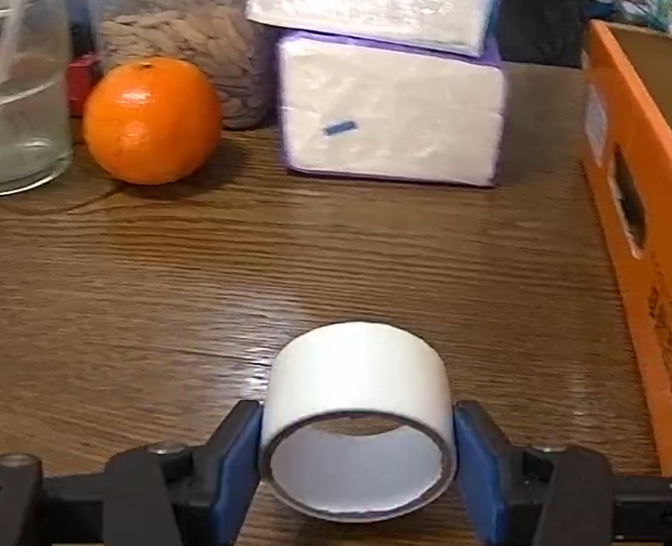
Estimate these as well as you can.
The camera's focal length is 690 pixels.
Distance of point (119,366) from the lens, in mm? ~219 millimeters
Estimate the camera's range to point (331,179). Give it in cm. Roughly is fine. ~32 centimeters
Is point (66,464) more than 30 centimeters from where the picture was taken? No
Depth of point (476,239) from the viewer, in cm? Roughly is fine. ~28 centimeters
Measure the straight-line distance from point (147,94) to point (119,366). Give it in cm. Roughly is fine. ~13 centimeters
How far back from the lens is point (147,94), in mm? ~288 millimeters
